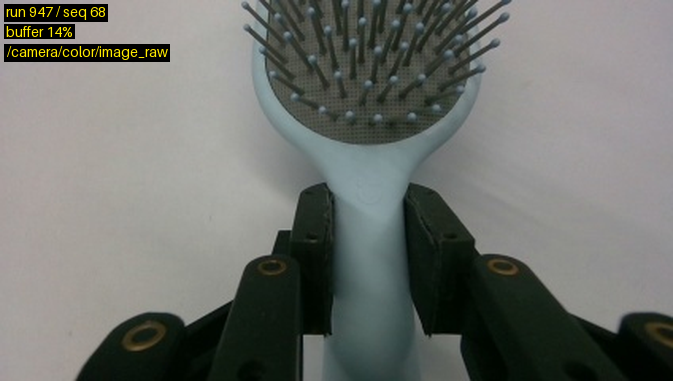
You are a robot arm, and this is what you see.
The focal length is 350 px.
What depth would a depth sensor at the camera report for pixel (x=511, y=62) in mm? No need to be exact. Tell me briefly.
The distance from the camera to pixel (x=511, y=62) is 159 mm.
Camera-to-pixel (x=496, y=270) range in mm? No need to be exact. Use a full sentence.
In this image, the depth of pixel (x=496, y=270) is roughly 67 mm.
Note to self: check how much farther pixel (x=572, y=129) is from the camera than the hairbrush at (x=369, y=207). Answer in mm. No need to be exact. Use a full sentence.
Along the optical axis, pixel (x=572, y=129) is offset behind the hairbrush at (x=369, y=207) by 59 mm.
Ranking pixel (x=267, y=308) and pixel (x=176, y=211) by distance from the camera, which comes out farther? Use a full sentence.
Ranking pixel (x=267, y=308) and pixel (x=176, y=211) by depth, the farther comes out as pixel (x=176, y=211).
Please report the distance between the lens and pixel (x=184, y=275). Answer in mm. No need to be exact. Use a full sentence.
From where the picture was taken, pixel (x=184, y=275) is about 131 mm away.
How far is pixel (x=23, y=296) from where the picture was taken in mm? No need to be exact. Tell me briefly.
The distance from the camera to pixel (x=23, y=296) is 130 mm.
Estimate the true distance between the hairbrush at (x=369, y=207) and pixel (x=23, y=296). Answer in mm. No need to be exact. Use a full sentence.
In the real scene, the hairbrush at (x=369, y=207) and pixel (x=23, y=296) are separated by 139 mm, point to point.
